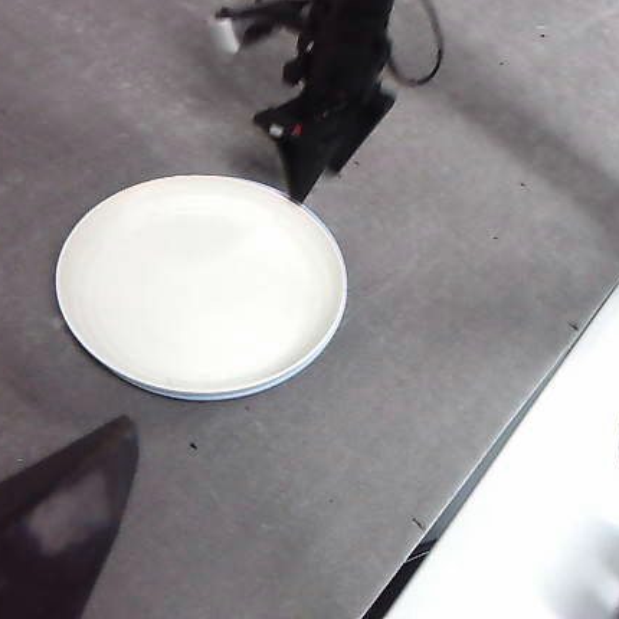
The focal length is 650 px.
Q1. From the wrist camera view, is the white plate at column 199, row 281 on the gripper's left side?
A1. Yes.

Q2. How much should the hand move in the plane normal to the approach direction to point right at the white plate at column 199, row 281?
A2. Left: 14.2cm / down: 11.1cm.

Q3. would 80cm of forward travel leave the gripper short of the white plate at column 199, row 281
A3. No.

